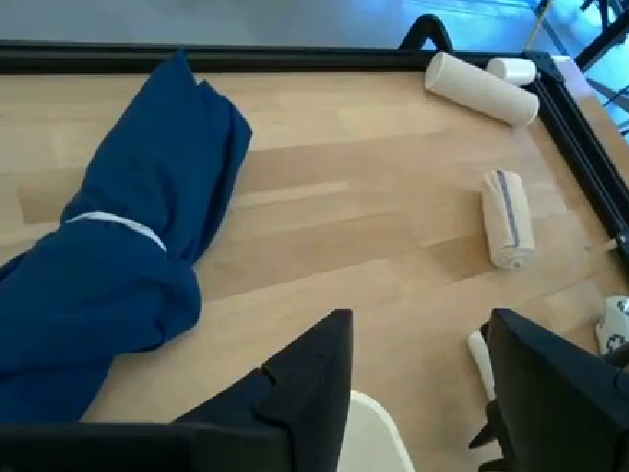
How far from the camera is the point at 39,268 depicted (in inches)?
12.04

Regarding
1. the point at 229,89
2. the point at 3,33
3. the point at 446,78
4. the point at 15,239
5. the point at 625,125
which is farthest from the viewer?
the point at 625,125

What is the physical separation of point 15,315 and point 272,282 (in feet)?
0.63

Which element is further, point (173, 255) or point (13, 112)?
point (13, 112)

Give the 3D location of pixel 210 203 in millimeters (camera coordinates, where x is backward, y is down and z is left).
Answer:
(-399, -27, 85)

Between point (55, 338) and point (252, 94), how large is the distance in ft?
1.05

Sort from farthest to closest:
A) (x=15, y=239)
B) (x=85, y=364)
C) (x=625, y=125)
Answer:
(x=625, y=125) > (x=15, y=239) > (x=85, y=364)

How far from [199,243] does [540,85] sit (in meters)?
0.58

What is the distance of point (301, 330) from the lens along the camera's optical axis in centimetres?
41.0

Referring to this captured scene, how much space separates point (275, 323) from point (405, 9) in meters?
2.17

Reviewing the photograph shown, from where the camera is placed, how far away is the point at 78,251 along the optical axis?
0.31 m

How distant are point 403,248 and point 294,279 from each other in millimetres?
129

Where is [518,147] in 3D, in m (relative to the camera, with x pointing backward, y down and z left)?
(-0.630, -0.125, -0.287)

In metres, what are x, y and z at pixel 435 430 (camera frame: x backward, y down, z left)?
(-0.408, 0.177, -0.109)

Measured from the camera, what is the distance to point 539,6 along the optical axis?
2.67 meters

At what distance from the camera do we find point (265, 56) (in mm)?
521

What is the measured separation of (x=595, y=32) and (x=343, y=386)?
135.93 inches

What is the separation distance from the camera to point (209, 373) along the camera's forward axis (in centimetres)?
37.0

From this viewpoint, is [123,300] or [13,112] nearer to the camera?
[123,300]

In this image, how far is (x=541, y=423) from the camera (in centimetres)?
7.1

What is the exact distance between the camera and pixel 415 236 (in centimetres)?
49.9

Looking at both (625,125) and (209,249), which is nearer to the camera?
(209,249)

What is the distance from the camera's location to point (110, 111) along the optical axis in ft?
1.46
